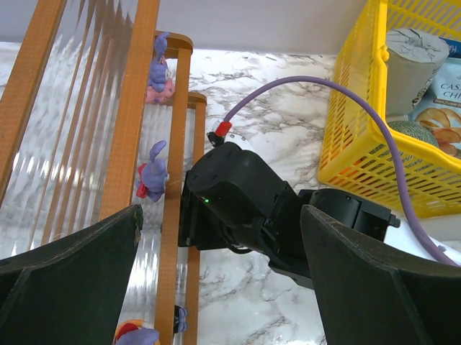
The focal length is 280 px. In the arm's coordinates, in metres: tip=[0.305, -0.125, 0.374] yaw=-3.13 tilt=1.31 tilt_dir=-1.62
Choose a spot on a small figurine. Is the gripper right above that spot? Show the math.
Small figurine: at (151, 185)
Going straight down, the gripper lands at: (180, 274)
Gap right in the image ≈ -0.049 m
Gap up in the image ≈ 0.076 m
Image right, in the arm's axes = (cos(yaw), sin(yaw)) = (cos(-3.13), sin(-3.13)) = (-1.000, -0.012)
Image up, in the arm's axes = (-sin(yaw), cos(yaw)) = (0.012, -1.000)
Move = gap right * image right + gap up * image up = -0.049 * (-1.000, -0.012) + 0.076 * (0.012, -1.000) = (0.050, -0.075) m
Target = tip + move = (0.305, -0.125) + (0.050, -0.075) = (0.355, -0.200) m
Distance to move = sqrt(0.050^2 + (-0.075)^2) = 0.090 m
Lined up (within 0.02 m)? 0.090 >= 0.02, so no
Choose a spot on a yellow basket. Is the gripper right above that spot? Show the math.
Yellow basket: at (353, 136)
Going straight down, the gripper lands at: (180, 274)
Gap right in the image ≈ 0.252 m
Gap up in the image ≈ 0.204 m
Image right, in the arm's axes = (cos(yaw), sin(yaw)) = (cos(-3.13), sin(-3.13)) = (-1.000, -0.012)
Image up, in the arm's axes = (-sin(yaw), cos(yaw)) = (0.012, -1.000)
Move = gap right * image right + gap up * image up = 0.252 * (-1.000, -0.012) + 0.204 * (0.012, -1.000) = (-0.250, -0.207) m
Target = tip + move = (0.305, -0.125) + (-0.250, -0.207) = (0.055, -0.332) m
Distance to move = sqrt((-0.250)^2 + (-0.207)^2) = 0.325 m
Lined up (within 0.02 m)? 0.325 >= 0.02, so no
